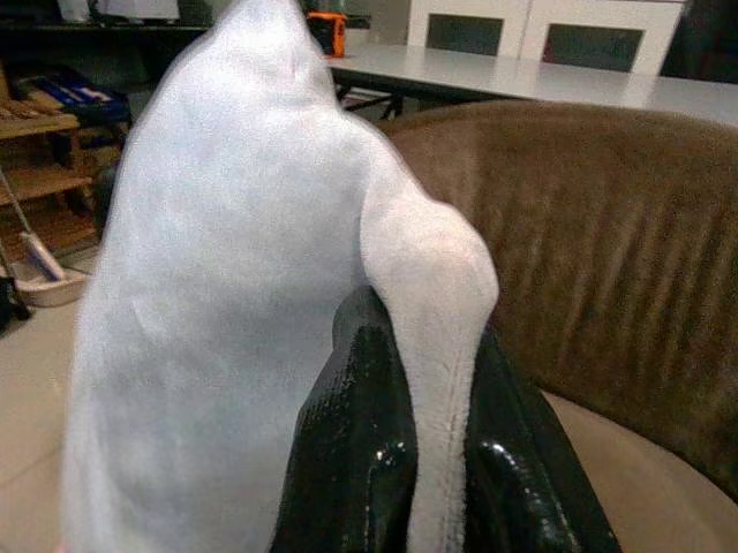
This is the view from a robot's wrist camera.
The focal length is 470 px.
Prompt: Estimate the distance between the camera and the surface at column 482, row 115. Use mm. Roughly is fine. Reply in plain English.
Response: Maybe 611 millimeters.

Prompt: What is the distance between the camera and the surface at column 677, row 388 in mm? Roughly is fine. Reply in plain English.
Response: The camera is 535 millimeters from the surface at column 677, row 388.

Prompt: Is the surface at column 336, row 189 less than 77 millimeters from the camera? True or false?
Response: False

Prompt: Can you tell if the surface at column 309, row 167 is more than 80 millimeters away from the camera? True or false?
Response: True

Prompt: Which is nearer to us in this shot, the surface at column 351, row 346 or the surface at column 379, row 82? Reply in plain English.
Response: The surface at column 351, row 346 is nearer.

